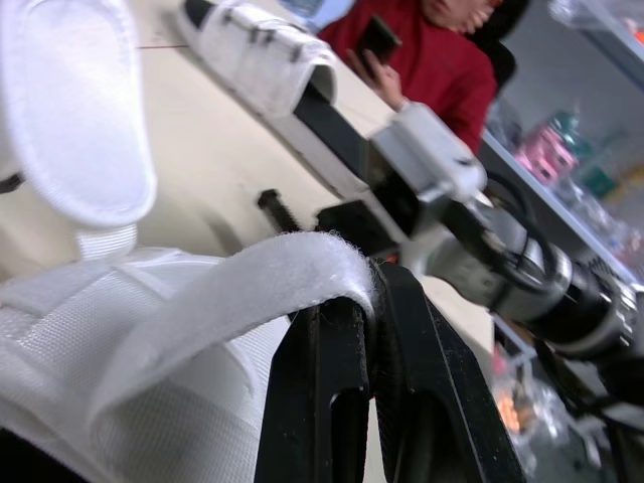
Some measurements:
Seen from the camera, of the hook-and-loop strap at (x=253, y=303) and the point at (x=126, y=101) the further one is the point at (x=126, y=101).
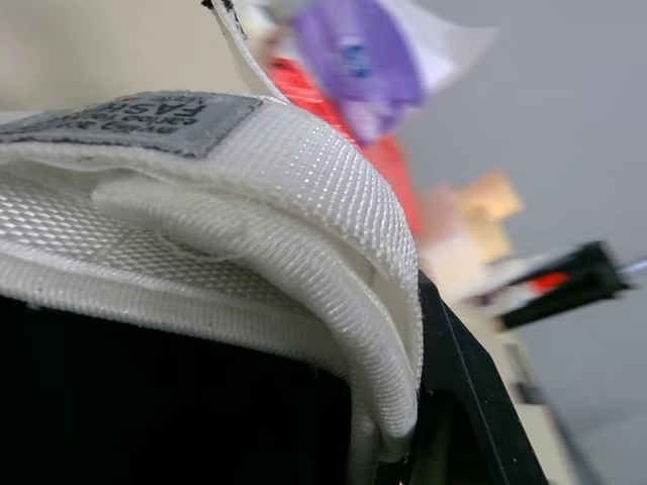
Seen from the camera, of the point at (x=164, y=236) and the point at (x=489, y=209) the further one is the point at (x=489, y=209).
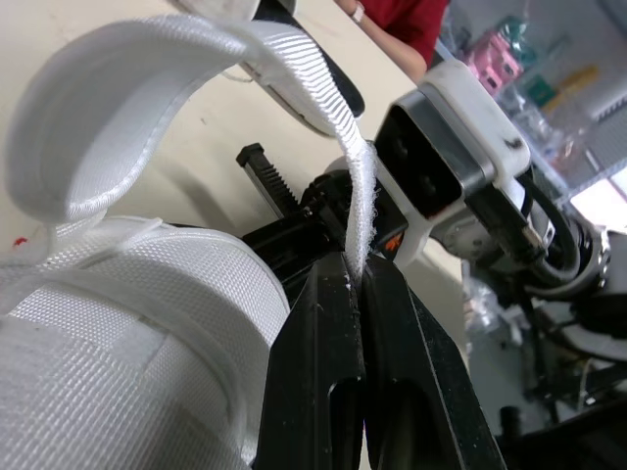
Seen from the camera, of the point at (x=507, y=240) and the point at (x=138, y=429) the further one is the point at (x=507, y=240).
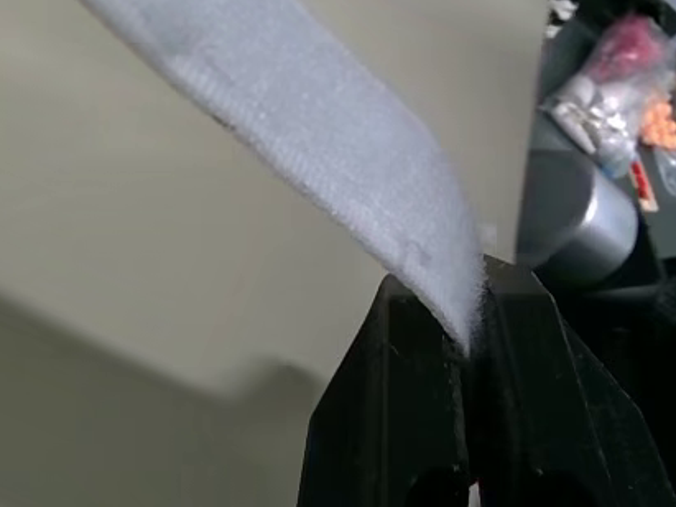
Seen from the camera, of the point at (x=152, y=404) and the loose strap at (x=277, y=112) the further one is the point at (x=152, y=404).
